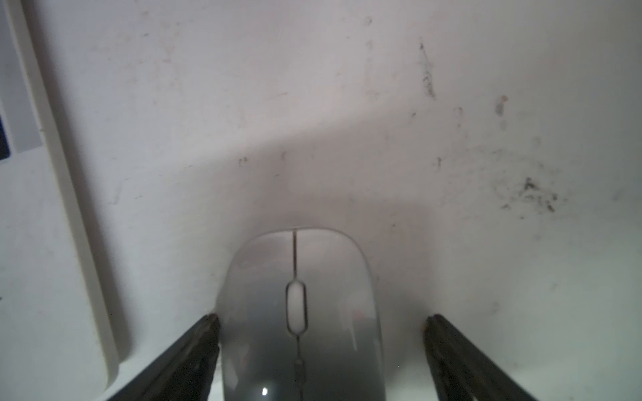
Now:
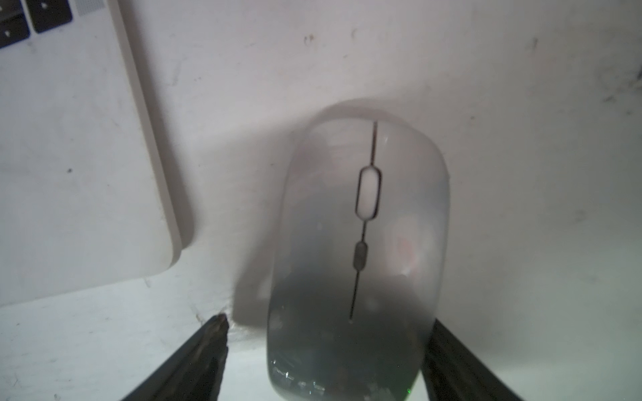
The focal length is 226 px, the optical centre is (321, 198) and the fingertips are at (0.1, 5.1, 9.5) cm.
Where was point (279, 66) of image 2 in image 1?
[216, 184]
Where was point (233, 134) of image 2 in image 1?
[174, 247]
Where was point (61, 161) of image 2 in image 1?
out of view
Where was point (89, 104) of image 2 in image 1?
[23, 232]
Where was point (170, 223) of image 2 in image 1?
[105, 345]
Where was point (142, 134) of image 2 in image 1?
[78, 261]
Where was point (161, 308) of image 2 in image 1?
out of view
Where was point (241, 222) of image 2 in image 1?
[183, 330]
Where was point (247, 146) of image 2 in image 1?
[187, 258]
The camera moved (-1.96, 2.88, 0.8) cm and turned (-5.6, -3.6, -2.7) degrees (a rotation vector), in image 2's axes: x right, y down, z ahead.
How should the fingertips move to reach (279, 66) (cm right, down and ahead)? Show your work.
In image 1: (216, 184)
Lens distortion: small, but non-square pixels can throw off triangulation
Depth by eye ≈ 8.0 cm
Right of the camera ≈ -1.5 cm
Down from the camera ≈ -4.4 cm
Offset = (right, down, depth) − fingertips = (-1.5, -4.4, 8.0) − (0.1, 5.1, 9.5) = (-1.6, -9.5, -1.5) cm
Between the fingers? no
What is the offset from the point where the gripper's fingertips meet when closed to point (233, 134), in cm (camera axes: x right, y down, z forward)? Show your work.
In image 1: (174, 247)
Lens distortion: small, but non-square pixels can throw off triangulation
Depth by eye ≈ 8.5 cm
Right of the camera = (x − centre x) × depth ÷ focal length = (233 − 321) × 8.5 ÷ 226 = -3.3 cm
Down from the camera = (y − centre y) × depth ÷ focal length = (134 − 198) × 8.5 ÷ 226 = -2.4 cm
Offset = (right, down, depth) − fingertips = (-3.3, -2.4, 8.5) − (0.1, 5.1, 9.5) = (-3.4, -7.5, -1.0) cm
Between the fingers? no
